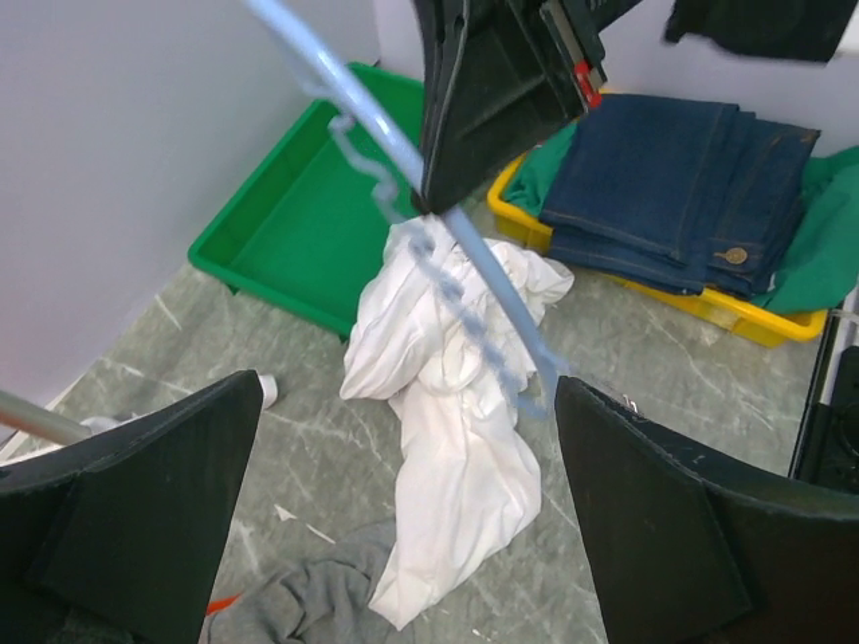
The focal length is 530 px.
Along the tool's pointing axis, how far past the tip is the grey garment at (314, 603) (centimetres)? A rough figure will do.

around 2 cm

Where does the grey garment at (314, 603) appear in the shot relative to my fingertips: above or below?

below

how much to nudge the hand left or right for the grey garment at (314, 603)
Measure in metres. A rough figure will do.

left: 0.09 m

